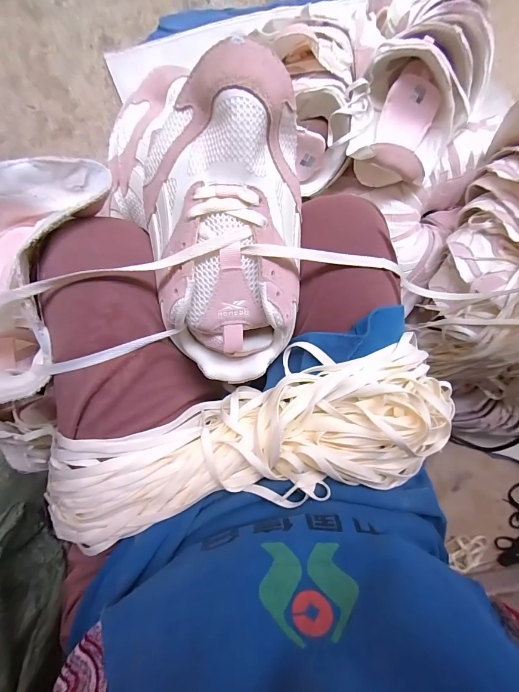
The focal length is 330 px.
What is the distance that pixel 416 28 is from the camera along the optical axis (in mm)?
522

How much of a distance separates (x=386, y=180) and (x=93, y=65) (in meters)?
0.639

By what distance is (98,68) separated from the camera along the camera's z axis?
68.9 cm

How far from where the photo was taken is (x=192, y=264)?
0.793 ft

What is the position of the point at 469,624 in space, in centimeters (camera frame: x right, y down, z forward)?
(12.1, 16.0, 19.2)

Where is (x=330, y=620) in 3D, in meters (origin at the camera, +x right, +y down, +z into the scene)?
(0.044, 0.169, 0.206)

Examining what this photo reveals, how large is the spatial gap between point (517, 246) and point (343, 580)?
57.6 centimetres

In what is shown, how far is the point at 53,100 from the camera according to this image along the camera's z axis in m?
0.670

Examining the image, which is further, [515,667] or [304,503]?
[304,503]

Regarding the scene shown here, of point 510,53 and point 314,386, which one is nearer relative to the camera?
point 314,386

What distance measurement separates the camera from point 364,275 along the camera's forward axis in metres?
0.286

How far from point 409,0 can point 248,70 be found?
0.672m

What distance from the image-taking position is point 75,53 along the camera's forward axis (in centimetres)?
68.4

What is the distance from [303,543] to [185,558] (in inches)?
3.50

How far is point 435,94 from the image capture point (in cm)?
55.1

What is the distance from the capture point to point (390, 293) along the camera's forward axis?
308 millimetres

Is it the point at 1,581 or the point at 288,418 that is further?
the point at 1,581

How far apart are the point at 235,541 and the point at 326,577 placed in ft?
0.223

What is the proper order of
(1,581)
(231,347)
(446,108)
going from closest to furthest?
1. (231,347)
2. (1,581)
3. (446,108)

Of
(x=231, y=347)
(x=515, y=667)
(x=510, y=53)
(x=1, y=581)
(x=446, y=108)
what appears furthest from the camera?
(x=510, y=53)

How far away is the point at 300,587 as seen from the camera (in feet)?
0.731

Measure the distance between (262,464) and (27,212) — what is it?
11.82 inches

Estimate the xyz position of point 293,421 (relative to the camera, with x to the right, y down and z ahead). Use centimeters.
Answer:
(3.0, 6.6, 29.3)
